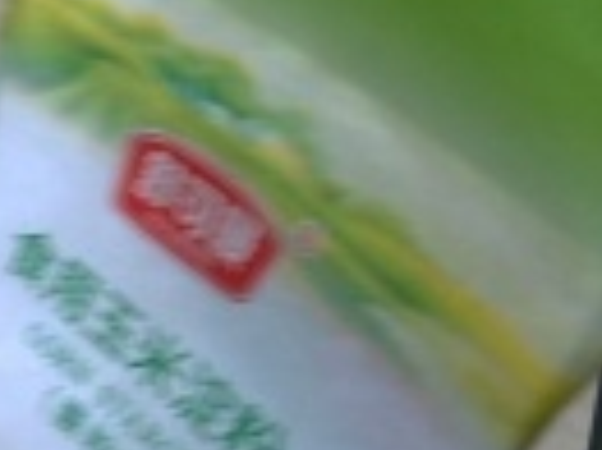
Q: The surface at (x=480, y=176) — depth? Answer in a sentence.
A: From where the picture was taken, the surface at (x=480, y=176) is about 15.4 centimeters away.
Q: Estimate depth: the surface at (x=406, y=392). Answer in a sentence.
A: The surface at (x=406, y=392) lies at roughly 16.2 centimeters from the camera.
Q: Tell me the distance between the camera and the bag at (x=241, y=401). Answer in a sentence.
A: The distance from the camera to the bag at (x=241, y=401) is 17.3 centimeters.
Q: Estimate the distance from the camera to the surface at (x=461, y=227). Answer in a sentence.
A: From the viewpoint of this photo, the surface at (x=461, y=227) is 15.5 centimeters away.
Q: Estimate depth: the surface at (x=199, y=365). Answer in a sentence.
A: The depth of the surface at (x=199, y=365) is 17.7 centimeters.
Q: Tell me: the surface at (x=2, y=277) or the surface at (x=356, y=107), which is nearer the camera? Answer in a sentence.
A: Of the surface at (x=2, y=277) and the surface at (x=356, y=107), the shallower in depth is the surface at (x=356, y=107).
